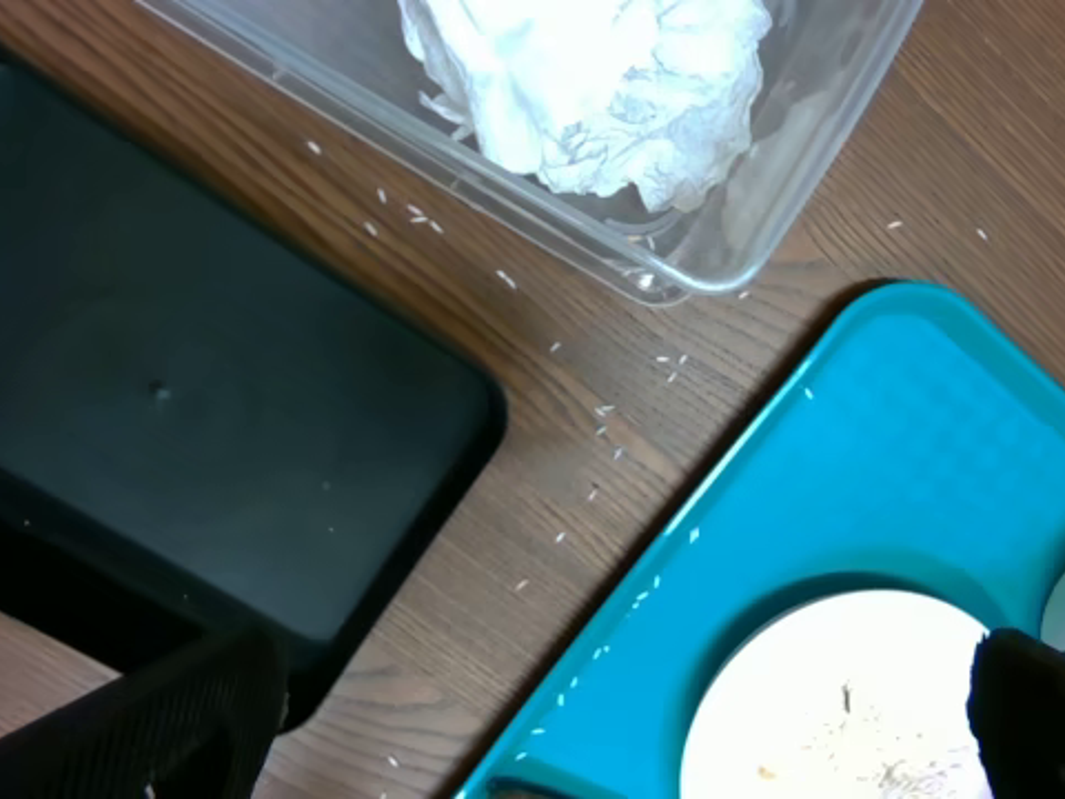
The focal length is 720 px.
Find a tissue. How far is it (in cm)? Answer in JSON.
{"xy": [600, 89], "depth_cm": 29.7}
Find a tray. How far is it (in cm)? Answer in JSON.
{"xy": [921, 476], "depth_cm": 36.7}
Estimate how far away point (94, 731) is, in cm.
6.3
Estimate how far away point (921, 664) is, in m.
0.37
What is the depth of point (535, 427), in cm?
34.1
